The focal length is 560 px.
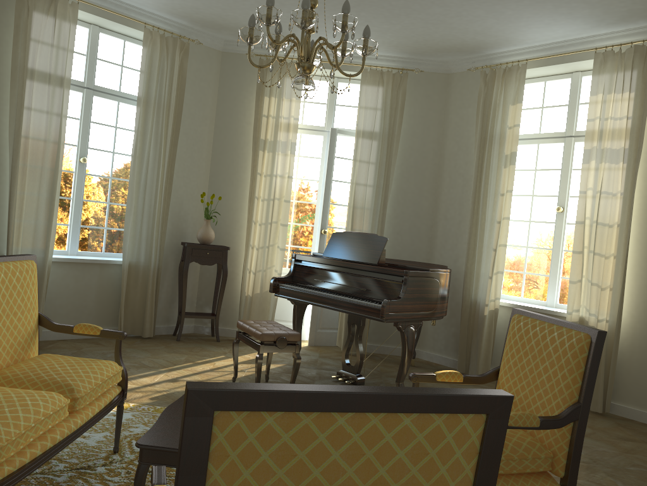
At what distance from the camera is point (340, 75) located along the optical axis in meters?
7.09

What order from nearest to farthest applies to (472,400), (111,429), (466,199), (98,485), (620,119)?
(472,400), (98,485), (111,429), (620,119), (466,199)

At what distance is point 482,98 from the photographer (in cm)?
625

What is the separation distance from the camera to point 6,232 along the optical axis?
214 inches

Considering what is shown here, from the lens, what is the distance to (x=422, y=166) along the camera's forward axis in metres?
6.86

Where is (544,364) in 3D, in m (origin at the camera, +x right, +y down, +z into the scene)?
(1.05, 0.58, 2.67)

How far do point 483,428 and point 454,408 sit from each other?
10cm

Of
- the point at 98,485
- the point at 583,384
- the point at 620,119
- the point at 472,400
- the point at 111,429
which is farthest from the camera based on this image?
the point at 620,119

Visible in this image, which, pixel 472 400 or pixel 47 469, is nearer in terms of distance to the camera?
pixel 472 400

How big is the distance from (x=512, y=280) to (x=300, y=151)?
10.00 feet

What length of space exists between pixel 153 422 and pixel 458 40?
4.80m

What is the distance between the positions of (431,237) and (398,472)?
5882 mm

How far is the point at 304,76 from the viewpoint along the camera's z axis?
2.77m

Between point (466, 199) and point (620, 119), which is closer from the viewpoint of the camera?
point (620, 119)

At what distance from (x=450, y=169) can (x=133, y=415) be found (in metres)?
4.54

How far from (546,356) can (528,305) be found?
351 centimetres

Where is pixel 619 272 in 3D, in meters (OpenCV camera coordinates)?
(2.73, 0.27, 5.16)

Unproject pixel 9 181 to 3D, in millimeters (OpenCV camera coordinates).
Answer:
(-2968, -576, 5291)

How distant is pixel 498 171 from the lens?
6.05 m

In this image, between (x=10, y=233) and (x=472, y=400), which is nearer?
(x=472, y=400)

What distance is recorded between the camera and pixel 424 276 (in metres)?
4.79

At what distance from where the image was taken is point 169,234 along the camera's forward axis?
6.63 m

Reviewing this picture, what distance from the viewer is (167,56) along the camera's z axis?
6.24 meters
